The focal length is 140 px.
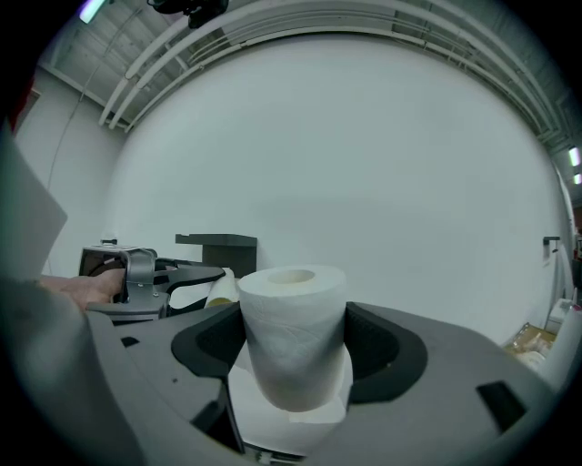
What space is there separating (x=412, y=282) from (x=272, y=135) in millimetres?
507

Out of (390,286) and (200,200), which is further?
(200,200)

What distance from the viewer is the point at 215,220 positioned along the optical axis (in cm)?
34.1

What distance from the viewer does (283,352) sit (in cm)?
6.2

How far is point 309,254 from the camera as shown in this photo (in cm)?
28.5

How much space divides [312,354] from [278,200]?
28.8cm

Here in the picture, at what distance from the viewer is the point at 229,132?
368 millimetres

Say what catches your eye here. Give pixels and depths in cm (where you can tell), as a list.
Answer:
- full new white roll (294,332): 6.2 cm
- black wall holder (218,241): 22.3 cm
- old roll (219,290)

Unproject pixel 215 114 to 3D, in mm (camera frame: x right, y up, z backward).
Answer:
(-322, 490, -414)

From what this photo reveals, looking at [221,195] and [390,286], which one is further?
[221,195]

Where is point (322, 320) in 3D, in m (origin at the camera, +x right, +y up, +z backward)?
(0.015, -0.046, -0.065)

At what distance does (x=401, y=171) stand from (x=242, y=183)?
0.396 metres

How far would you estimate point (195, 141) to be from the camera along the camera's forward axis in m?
0.410

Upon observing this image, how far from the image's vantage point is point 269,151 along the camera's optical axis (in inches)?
12.80

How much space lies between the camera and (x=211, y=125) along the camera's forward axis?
0.402 metres

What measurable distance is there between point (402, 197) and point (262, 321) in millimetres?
350

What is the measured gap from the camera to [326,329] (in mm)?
66
